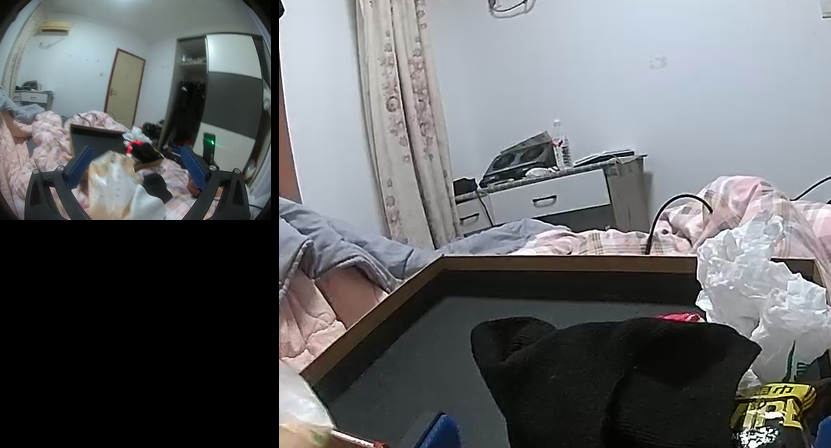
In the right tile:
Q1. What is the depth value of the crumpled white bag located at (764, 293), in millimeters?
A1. Roughly 193 millimeters

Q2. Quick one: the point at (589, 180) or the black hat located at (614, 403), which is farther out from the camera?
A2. The point at (589, 180)

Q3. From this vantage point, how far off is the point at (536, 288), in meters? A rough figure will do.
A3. Roughly 0.36 meters

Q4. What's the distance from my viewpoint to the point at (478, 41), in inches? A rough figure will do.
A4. Roughly 94 inches

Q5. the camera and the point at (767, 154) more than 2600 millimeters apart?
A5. No

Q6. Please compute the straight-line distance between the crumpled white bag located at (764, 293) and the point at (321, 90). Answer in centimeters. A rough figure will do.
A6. Roughly 193 centimeters

